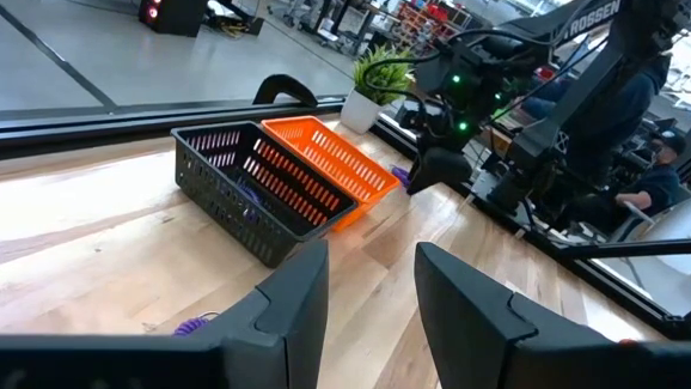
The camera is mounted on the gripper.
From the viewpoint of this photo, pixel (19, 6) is 229.5 centimetres away.
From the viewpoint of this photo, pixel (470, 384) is 7.3 centimetres away.
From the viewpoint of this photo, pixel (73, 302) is 23.1 centimetres away.
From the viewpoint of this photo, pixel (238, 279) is 30.8 centimetres away.
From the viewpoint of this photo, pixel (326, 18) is 406.6 centimetres away.
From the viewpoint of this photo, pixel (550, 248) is 69.6 centimetres away.
